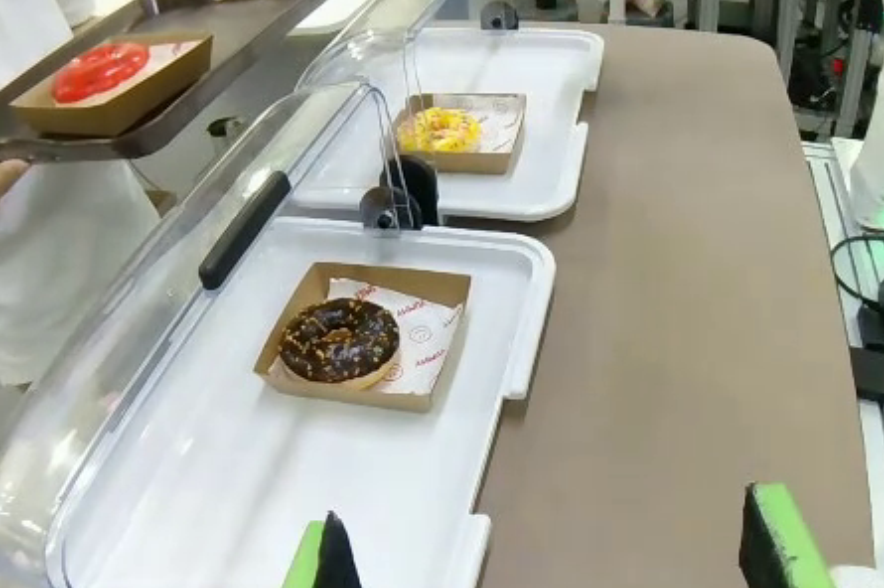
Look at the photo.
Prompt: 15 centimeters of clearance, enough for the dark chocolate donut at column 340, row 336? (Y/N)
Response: Y

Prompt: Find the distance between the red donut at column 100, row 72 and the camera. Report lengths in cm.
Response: 48.5

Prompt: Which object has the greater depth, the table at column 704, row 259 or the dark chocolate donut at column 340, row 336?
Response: table

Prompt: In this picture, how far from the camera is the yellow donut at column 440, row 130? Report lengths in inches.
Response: 30.1

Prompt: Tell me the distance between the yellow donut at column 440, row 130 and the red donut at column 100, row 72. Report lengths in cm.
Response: 37.5

